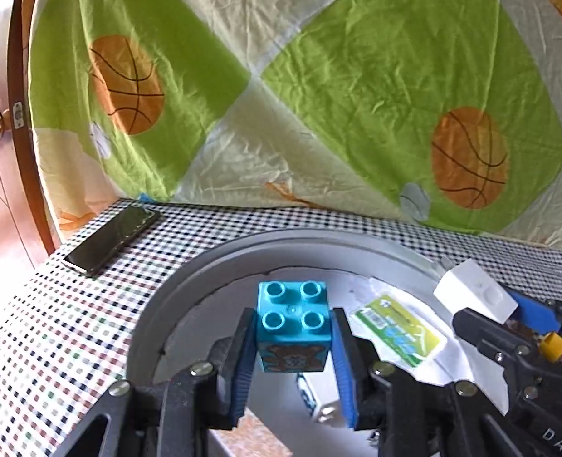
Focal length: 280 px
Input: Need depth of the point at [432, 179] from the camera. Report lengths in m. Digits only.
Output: 0.359
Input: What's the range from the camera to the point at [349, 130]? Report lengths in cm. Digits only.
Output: 34.3
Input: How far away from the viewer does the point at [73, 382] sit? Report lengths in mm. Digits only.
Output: 160
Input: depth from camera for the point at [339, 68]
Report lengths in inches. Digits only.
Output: 11.5
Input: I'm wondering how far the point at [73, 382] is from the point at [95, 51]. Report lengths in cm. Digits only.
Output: 42.1
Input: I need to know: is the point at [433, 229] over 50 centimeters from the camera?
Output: nope
